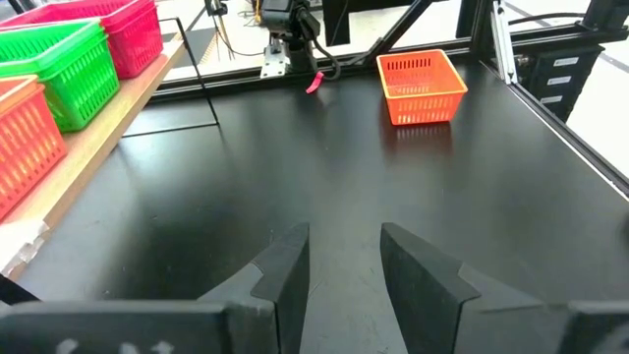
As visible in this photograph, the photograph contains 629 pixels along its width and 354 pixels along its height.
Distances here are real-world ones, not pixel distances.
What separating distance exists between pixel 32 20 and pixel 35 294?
1.053 feet

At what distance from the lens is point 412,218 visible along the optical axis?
0.36 meters

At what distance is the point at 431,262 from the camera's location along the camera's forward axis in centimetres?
7.5

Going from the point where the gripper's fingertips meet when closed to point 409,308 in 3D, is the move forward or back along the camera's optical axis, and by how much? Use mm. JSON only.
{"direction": "back", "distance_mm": 28}

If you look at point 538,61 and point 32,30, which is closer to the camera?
point 32,30

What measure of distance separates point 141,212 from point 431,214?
1.223 ft

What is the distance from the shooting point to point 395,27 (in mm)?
597

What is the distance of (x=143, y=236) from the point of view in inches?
15.48

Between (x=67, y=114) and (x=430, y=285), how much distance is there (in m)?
0.34

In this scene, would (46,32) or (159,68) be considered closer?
(46,32)

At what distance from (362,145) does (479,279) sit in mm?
414

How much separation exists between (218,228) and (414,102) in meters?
0.32

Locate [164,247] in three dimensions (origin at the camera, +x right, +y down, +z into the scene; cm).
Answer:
(-18.1, 8.0, 37.7)

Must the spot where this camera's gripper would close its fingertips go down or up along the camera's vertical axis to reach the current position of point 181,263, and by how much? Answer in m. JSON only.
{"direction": "down", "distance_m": 0.075}

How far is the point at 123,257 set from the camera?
37.4cm

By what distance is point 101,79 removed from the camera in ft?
1.08

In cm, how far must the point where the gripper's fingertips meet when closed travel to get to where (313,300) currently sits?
22.2

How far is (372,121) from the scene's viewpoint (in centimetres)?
51.3

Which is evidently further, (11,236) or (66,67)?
(66,67)

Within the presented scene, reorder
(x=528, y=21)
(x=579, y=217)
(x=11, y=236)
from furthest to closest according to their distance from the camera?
(x=528, y=21) > (x=579, y=217) > (x=11, y=236)

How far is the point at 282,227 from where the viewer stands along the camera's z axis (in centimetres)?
37.8

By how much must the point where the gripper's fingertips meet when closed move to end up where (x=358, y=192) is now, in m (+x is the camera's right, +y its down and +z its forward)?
(0.042, -0.004, 0.295)

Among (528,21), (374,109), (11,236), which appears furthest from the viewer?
(528,21)

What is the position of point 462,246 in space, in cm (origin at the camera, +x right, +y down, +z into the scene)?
(15.2, 6.9, 33.1)

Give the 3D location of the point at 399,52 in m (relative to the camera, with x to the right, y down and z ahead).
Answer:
(0.170, -0.263, 0.654)

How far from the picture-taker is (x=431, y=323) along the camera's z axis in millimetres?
69

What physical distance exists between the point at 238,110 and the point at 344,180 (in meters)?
0.28
